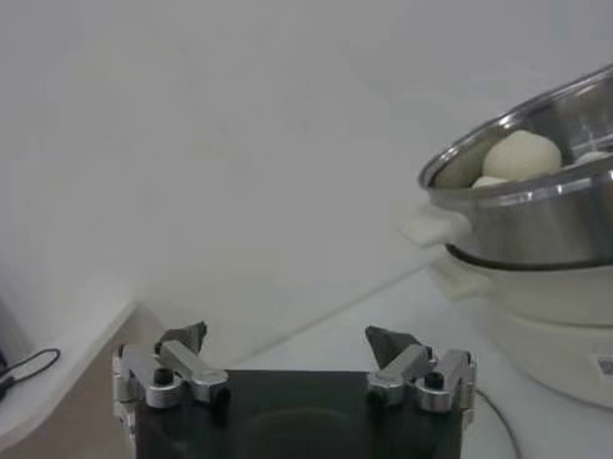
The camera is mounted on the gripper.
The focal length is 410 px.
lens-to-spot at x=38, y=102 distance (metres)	0.648
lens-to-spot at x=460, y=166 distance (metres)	0.475
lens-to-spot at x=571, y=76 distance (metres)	0.684
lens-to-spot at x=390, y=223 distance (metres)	0.724
